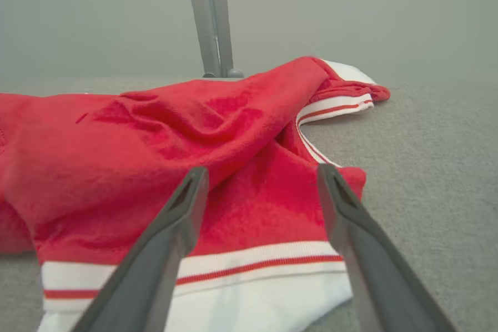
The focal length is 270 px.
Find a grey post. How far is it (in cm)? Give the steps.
Position in the image: (211, 14)
Endpoints: (194, 18), (228, 12)
Size in the image = √((228 − 194)² + (18 − 12)²) = 35 px
Real size ≈ 7.4 cm
Distance from the camera = focal length × real size / size in the image = 270 × 7.4 / 35 = 57.1 cm
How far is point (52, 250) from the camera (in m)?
0.12
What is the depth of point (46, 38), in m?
0.65
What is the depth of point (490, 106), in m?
0.28
